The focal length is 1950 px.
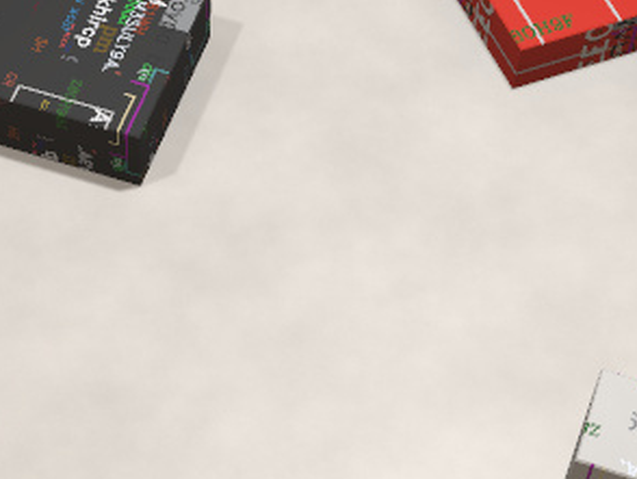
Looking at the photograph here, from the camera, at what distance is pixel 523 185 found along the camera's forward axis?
0.982 meters

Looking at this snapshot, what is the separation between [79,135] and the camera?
94.8 cm

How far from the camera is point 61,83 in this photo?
95.0 centimetres

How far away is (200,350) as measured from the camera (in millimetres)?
914

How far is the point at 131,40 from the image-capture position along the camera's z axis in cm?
96.9

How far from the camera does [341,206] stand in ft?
3.172

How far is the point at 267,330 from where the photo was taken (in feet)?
3.027

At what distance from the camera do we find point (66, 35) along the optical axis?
968mm
